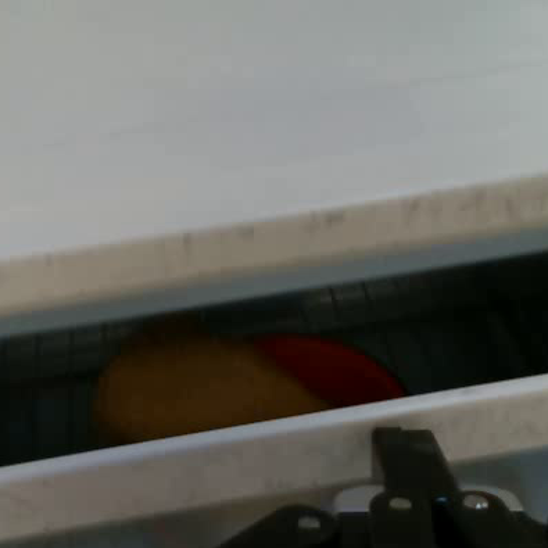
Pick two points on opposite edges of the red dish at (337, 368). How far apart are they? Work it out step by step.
True size ~ 3.2 cm
Edges: (312, 392), (345, 345)
Apparent size = sqrt((345 - 312)**2 + (392 - 345)**2) = 57 px
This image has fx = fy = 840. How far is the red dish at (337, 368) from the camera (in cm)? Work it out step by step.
Depth = focal length * true size / apparent size = 840 * 3.2 / 57 = 47.2 cm
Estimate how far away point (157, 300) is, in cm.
23.6
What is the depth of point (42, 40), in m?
0.32
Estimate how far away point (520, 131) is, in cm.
24.4
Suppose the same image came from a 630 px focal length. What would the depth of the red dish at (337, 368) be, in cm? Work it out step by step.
Depth = focal length * true size / apparent size = 630 * 3.2 / 57 = 35.4 cm
